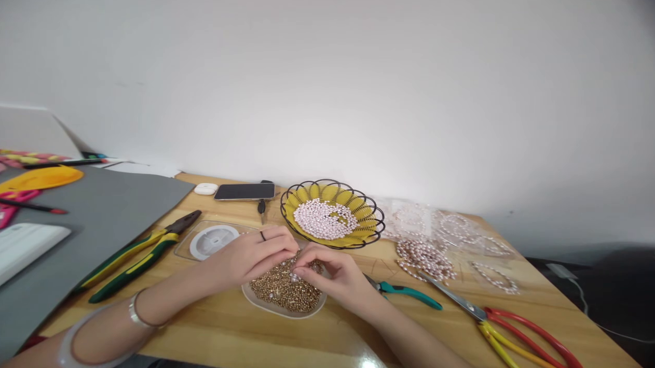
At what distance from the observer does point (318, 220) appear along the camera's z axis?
0.354 m

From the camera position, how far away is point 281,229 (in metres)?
0.203

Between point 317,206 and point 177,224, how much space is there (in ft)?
0.972

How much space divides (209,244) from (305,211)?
8.06 inches

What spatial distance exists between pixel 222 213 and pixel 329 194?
26.4 centimetres

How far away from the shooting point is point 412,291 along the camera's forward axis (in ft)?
0.966

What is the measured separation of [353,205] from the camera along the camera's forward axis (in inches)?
16.24

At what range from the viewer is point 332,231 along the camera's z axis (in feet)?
1.112

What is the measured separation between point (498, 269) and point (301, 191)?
44.8cm

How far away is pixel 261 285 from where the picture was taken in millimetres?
237

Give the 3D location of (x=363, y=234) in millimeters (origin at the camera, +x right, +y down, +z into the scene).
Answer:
(68, 133, 341)

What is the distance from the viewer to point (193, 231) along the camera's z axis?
0.262m

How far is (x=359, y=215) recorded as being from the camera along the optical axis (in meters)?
0.394

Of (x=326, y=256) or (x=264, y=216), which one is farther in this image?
(x=264, y=216)

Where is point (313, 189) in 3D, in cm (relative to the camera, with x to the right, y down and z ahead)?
(-3.7, 2.1, 41.6)

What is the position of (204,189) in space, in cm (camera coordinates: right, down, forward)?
(-30.4, 1.8, 34.9)

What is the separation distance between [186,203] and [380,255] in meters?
0.450

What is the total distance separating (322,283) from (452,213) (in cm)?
47.9

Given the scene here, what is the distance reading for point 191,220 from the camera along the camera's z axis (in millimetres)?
281
